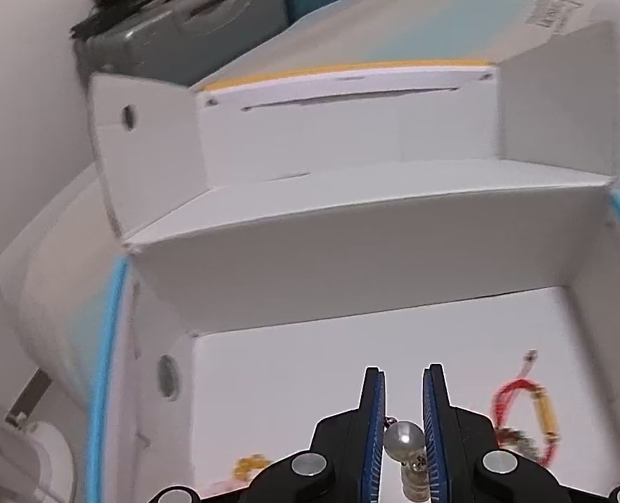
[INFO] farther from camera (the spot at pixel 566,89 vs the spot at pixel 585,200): the spot at pixel 566,89
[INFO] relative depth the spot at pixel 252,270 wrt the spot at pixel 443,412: 21 centimeters
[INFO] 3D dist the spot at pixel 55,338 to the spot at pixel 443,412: 45 centimeters
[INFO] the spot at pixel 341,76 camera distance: 45 centimeters
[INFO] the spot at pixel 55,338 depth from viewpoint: 41 centimeters
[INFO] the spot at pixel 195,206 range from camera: 34 centimeters
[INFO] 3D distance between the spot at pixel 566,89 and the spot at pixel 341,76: 24 centimeters
